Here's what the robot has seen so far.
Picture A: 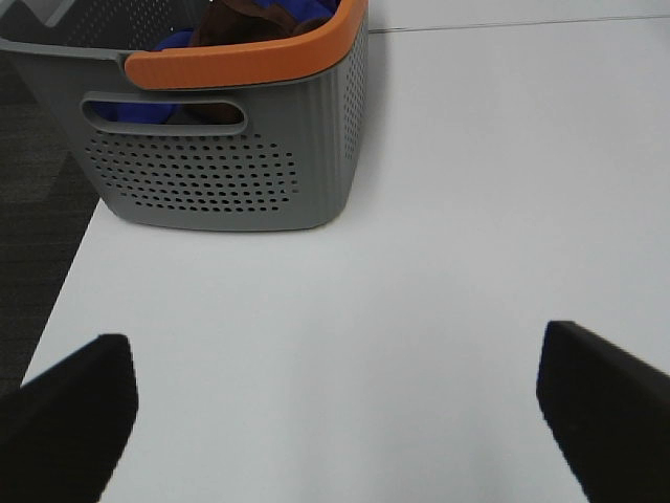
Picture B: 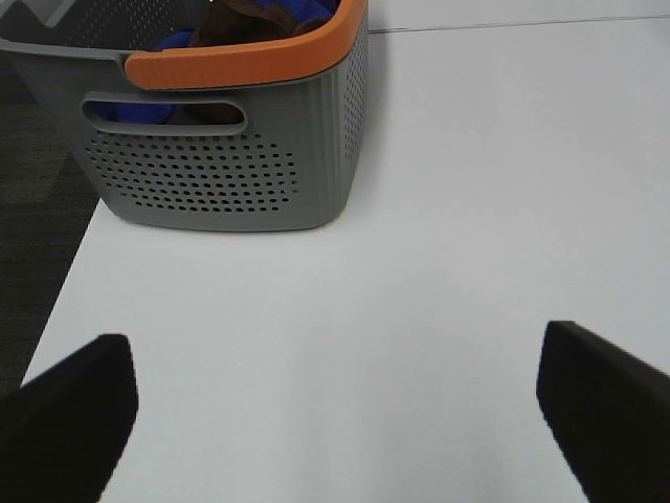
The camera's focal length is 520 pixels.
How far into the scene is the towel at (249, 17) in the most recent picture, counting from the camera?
48.9 centimeters
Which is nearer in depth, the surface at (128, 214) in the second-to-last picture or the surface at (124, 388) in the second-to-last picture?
The surface at (124, 388) in the second-to-last picture
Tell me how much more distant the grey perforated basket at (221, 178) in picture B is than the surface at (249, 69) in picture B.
9.1 centimeters
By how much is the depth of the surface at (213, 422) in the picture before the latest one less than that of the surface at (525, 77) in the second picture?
24.6 centimeters
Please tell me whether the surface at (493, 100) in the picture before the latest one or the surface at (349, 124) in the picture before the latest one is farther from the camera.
The surface at (493, 100) in the picture before the latest one
